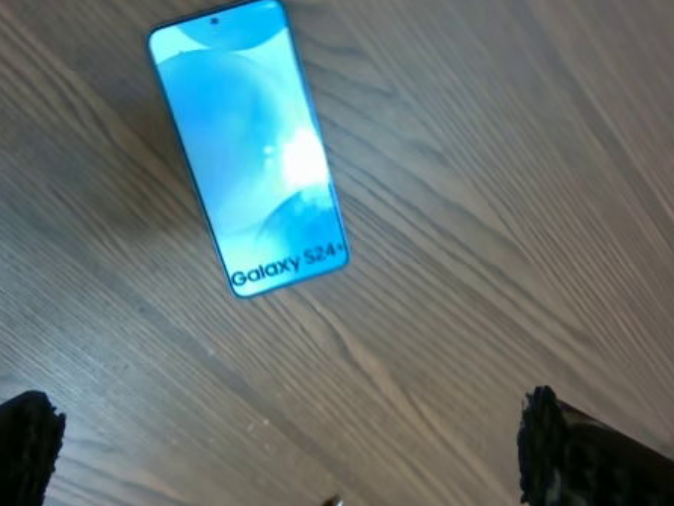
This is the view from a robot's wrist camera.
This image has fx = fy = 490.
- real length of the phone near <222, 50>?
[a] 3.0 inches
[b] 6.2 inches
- [b] 6.2 inches
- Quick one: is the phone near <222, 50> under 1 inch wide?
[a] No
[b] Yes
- [a] No
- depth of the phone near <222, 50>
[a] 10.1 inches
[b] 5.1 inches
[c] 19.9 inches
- [a] 10.1 inches
